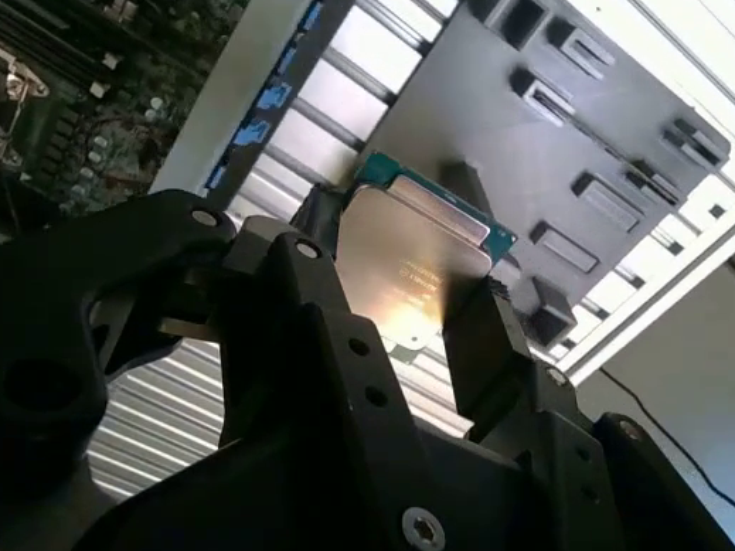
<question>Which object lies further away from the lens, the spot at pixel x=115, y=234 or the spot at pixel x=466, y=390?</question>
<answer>the spot at pixel x=466, y=390</answer>
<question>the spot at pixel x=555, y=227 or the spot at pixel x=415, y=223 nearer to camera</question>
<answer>the spot at pixel x=415, y=223</answer>
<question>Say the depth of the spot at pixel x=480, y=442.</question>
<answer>about 11.6 cm</answer>
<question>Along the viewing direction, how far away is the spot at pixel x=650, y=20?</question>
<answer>about 35.3 cm</answer>
